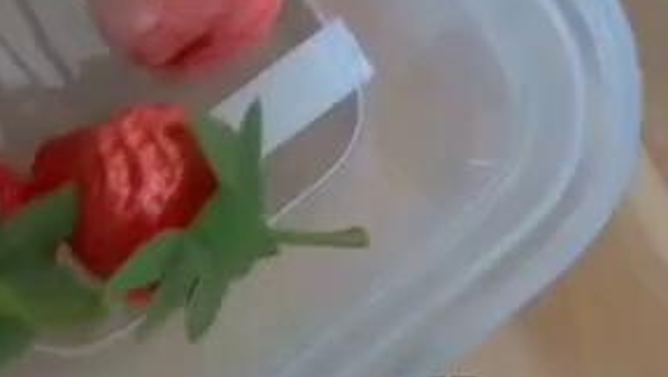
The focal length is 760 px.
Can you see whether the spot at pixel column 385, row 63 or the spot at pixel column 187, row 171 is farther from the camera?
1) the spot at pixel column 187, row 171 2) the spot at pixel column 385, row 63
2) the spot at pixel column 385, row 63
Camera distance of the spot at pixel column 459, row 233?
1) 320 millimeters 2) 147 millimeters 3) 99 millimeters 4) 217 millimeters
2) 147 millimeters
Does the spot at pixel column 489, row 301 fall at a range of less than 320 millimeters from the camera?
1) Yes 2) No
1) Yes
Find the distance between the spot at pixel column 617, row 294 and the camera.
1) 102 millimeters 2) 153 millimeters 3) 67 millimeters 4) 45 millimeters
2) 153 millimeters
